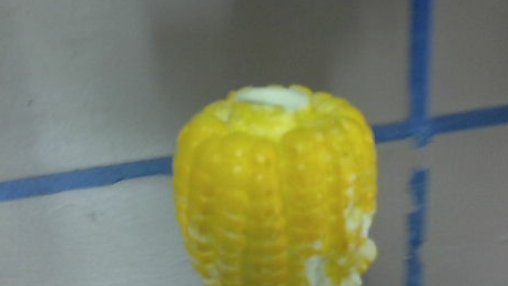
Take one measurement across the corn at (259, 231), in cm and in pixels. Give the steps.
True span: about 5.5 cm
Endpoints: (182, 231), (367, 231)
Span in pixels = 367 - 182 = 185 px
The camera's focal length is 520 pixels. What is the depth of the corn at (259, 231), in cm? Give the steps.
Depth = focal length * true span / span in pixels = 520 * 5.5 / 185 = 15.5 cm
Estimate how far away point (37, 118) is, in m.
0.25
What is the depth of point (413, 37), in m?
0.24
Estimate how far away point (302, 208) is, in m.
0.14
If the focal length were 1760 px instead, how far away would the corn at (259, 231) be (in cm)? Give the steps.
Depth = focal length * true span / span in pixels = 1760 * 5.5 / 185 = 52.3 cm
